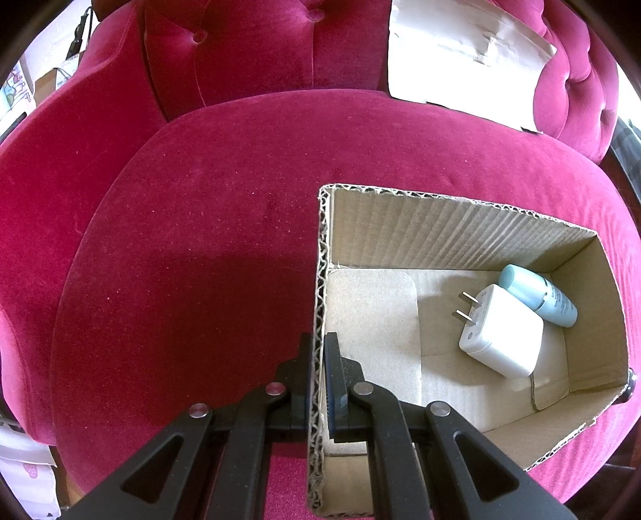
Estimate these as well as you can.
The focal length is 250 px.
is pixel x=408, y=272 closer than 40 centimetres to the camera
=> Yes
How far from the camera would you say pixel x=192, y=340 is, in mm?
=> 173 millimetres
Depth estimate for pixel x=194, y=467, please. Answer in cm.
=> 4 centimetres
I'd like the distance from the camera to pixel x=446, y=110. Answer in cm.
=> 30 centimetres
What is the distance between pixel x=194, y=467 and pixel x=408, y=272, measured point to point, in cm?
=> 16 centimetres
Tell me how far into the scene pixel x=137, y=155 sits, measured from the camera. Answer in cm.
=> 31 centimetres
